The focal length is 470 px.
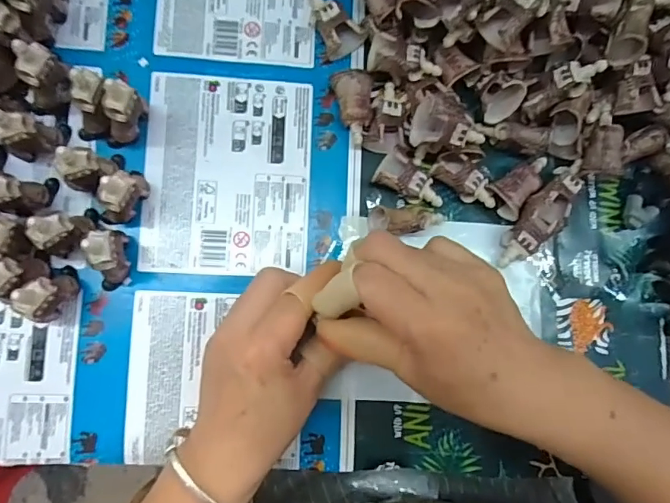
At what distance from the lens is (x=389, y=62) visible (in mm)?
307

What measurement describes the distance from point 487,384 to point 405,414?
0.345 ft

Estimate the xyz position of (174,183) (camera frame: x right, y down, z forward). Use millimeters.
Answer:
(-108, -45, 307)

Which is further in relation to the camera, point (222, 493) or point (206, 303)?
point (206, 303)

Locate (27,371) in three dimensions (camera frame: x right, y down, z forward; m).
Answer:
(-0.191, 0.074, 0.278)

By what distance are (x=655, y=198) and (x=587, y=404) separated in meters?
0.20

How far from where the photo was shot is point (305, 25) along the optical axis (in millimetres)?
332

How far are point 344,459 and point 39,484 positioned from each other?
0.92 metres

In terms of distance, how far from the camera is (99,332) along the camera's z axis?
28.9 cm

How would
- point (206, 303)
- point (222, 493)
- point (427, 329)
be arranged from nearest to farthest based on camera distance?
point (427, 329), point (222, 493), point (206, 303)

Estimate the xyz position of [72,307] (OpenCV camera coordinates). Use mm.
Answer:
(-166, 35, 286)

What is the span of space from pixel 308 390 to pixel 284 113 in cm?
18.5

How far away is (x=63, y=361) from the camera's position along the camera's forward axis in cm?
28.2

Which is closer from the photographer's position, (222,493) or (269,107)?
(222,493)

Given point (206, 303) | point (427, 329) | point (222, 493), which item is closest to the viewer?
point (427, 329)

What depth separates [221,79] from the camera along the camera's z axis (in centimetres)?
31.8

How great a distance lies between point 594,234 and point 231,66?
28.5 cm

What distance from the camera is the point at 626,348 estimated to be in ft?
1.12

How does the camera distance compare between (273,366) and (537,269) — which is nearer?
(273,366)

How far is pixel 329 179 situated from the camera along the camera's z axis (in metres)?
0.32

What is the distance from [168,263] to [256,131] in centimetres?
10.7

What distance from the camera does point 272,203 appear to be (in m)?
0.32

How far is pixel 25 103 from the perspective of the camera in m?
0.29
